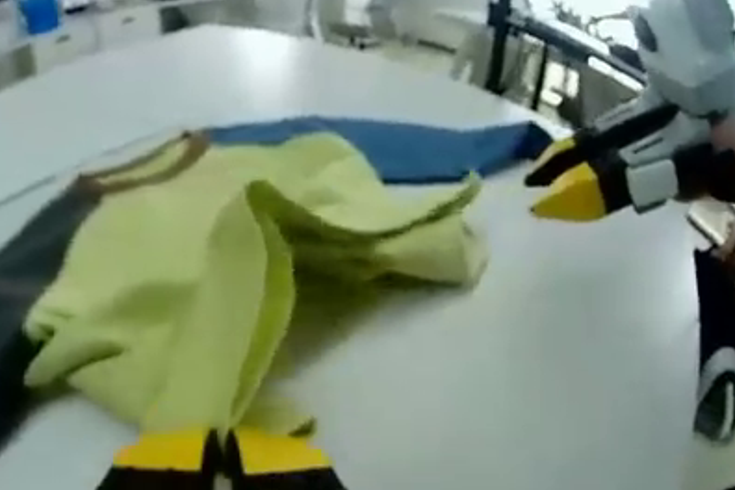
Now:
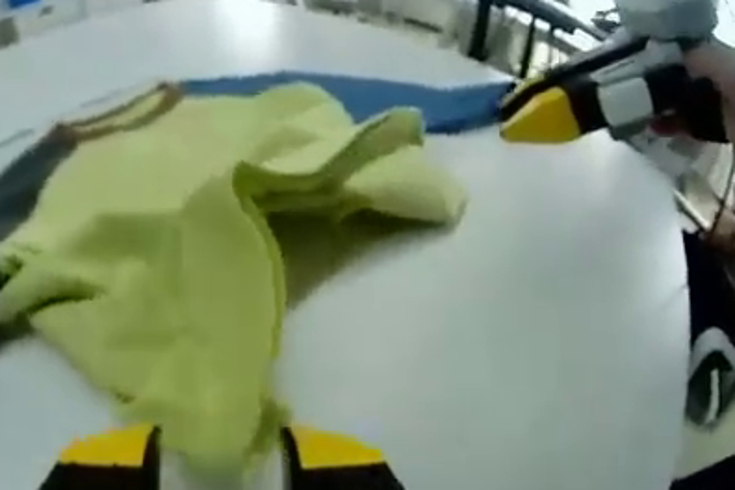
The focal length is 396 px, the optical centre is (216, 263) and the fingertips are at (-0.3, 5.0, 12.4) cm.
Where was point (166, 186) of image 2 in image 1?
[192, 247]
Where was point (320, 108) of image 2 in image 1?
[344, 162]
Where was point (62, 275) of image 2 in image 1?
[94, 339]
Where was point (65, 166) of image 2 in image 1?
[91, 221]
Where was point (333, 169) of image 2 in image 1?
[363, 237]
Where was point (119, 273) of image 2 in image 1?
[150, 334]
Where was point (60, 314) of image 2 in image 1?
[97, 373]
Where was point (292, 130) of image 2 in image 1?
[316, 188]
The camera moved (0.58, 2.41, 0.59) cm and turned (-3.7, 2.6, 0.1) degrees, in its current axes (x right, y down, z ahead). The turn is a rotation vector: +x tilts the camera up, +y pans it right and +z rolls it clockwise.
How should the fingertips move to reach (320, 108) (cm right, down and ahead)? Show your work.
Match in image 1: (344, 162)
Lens distortion: too large to triangulate
Depth ≈ 29.7 cm
Right of the camera ≈ 8.5 cm
Down from the camera ≈ -12.6 cm
From the fingertips = (right, down, depth) - fingertips = (8.5, -12.6, 29.7) - (-0.3, 5.0, 12.4) = (8.8, -17.6, 17.3) cm
Between the fingers? no
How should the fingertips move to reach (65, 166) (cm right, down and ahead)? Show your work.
Match in image 1: (91, 221)
Lens distortion: too large to triangulate
Depth ≈ 28.8 cm
Right of the camera ≈ -11.8 cm
Down from the camera ≈ -7.6 cm
From the fingertips = (right, down, depth) - fingertips = (-11.8, -7.6, 28.8) - (-0.3, 5.0, 12.4) = (-11.5, -12.6, 16.4) cm
Between the fingers? no
